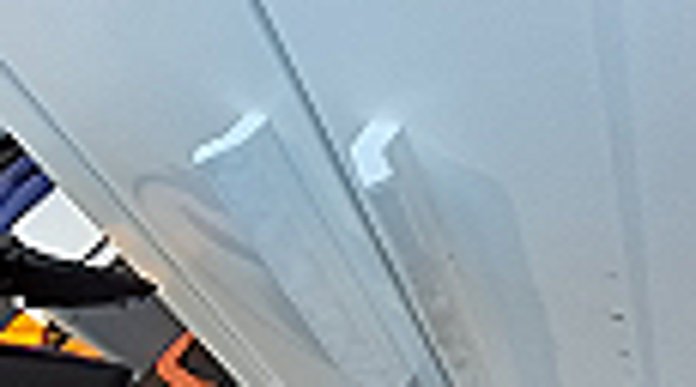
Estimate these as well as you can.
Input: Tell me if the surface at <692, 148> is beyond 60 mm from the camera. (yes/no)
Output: yes
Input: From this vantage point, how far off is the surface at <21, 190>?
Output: 1132 mm
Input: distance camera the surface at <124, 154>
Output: 351 mm
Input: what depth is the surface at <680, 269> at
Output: 163 mm
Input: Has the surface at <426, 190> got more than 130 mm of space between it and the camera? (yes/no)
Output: yes
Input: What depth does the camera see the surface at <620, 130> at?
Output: 141 mm
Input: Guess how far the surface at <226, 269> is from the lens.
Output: 403 mm
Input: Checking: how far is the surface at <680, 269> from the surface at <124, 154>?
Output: 318 mm
